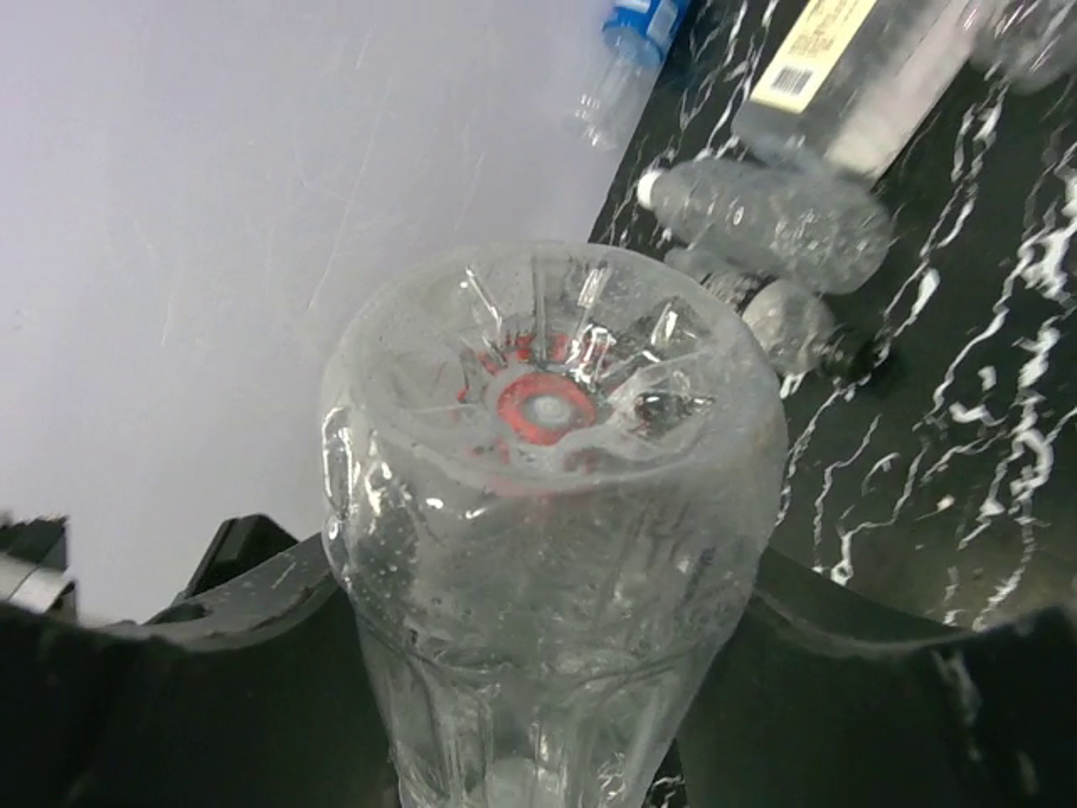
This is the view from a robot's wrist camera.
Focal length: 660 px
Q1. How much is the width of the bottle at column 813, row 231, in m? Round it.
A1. It measures about 0.06 m.

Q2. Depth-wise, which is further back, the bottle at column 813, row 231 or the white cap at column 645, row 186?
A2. The white cap lies farther out.

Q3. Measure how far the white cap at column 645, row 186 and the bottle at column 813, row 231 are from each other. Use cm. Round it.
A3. The distance is about 19 cm.

